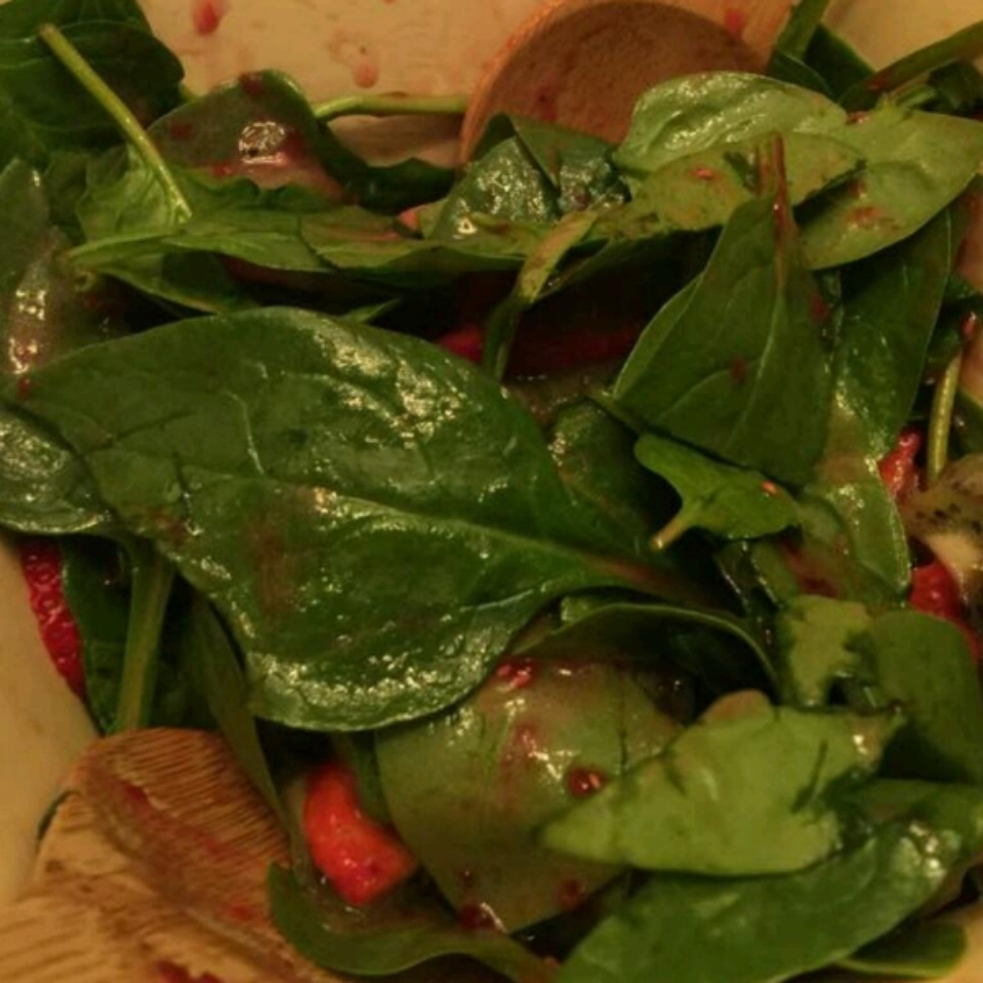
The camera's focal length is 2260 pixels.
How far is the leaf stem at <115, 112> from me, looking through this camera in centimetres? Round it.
About 29 centimetres from the camera.
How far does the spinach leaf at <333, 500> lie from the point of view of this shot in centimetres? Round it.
About 26 centimetres from the camera.
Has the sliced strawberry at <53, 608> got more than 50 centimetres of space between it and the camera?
nope
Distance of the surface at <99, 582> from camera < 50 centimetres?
yep
